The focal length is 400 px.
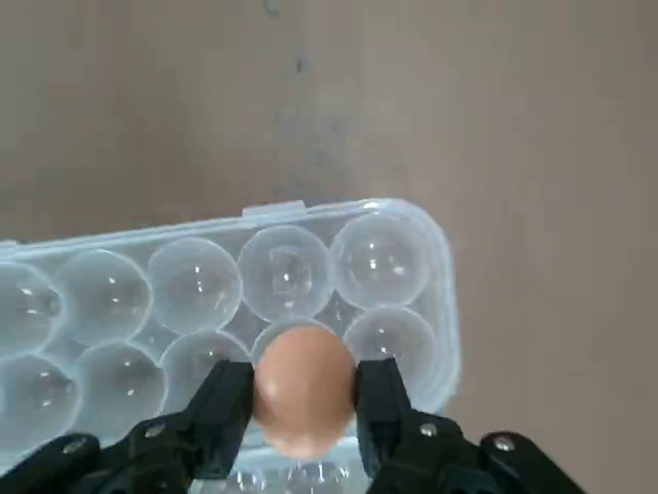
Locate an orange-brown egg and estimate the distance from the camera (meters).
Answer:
(302, 387), 0.124 meters

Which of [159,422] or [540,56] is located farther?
[540,56]

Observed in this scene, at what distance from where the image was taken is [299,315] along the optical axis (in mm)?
207

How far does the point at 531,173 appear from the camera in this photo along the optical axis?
224mm

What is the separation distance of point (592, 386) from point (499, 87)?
18.1cm

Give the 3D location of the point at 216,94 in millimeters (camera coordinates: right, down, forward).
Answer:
(-65, -88, 222)

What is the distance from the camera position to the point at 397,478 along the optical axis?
0.265 ft

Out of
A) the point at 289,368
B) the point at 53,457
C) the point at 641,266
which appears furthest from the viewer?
the point at 641,266

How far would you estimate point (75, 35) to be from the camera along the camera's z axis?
0.723 ft

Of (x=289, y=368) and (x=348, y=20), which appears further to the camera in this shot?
(x=348, y=20)

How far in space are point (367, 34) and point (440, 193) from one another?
9.8 cm

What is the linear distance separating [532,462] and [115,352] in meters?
0.200

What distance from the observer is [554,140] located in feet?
0.731

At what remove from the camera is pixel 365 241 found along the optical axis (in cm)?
21.0

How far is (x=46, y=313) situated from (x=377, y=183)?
0.199 m

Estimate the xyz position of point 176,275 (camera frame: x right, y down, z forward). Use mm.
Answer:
(-83, 13, 210)

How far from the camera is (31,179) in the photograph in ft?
0.739

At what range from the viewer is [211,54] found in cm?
22.1
